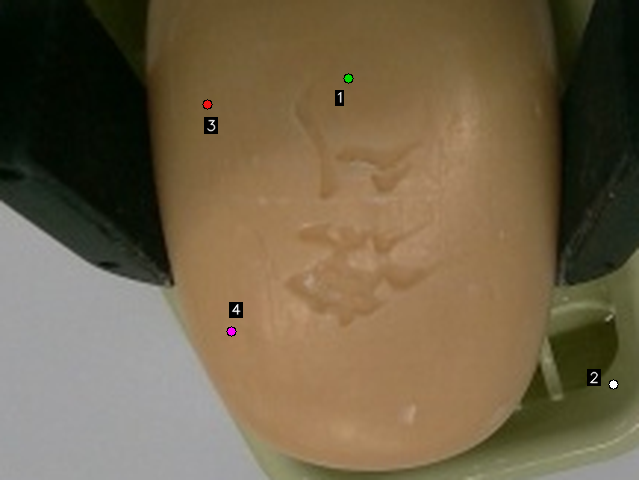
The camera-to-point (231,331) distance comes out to 8.7cm.
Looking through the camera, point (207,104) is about 7.9cm away.
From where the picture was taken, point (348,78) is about 7.3cm away.
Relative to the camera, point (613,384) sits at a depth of 11.4cm.
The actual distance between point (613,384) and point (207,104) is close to 8.8cm.
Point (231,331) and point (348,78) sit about 3.6cm from each other.
